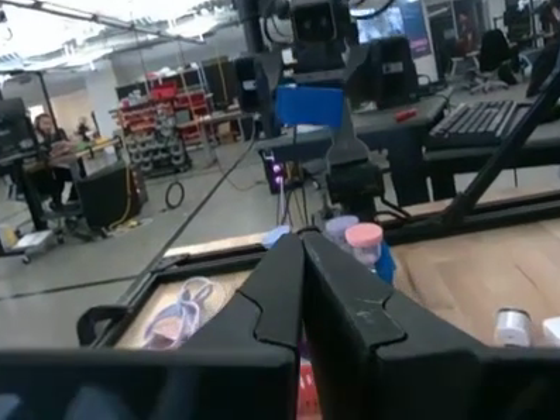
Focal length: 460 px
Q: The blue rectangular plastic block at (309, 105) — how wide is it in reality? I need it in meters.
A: Maybe 0.033 meters.
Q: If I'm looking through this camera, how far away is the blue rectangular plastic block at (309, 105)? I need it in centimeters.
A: Looks like 41.8 centimeters.
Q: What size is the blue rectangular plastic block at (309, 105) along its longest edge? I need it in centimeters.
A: I make the blue rectangular plastic block at (309, 105) about 6.2 centimeters.
